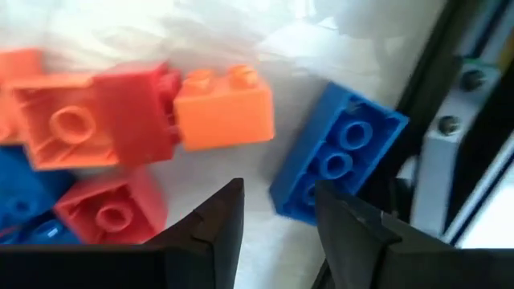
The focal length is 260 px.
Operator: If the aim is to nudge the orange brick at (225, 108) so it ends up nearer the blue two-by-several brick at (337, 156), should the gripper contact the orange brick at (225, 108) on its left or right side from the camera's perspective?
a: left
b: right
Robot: a
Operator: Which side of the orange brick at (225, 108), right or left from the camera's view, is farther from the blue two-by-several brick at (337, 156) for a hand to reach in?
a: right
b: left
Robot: b
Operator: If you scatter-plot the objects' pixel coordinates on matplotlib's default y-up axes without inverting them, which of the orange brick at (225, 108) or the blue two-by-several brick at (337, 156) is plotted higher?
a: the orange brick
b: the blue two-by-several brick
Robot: b
